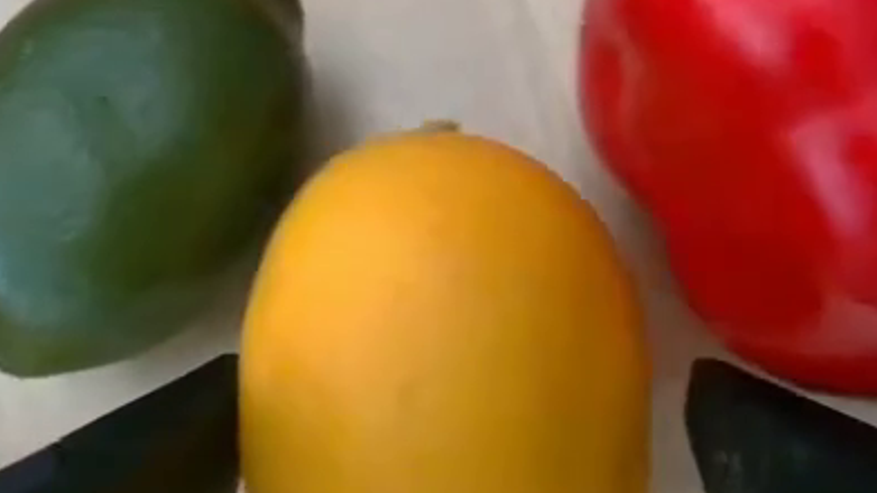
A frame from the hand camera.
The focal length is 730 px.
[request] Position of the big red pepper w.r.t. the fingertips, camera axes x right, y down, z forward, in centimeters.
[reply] [2.7, -3.4, -4.3]
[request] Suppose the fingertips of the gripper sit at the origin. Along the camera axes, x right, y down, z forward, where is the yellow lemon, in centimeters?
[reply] [-0.6, -0.5, -2.9]
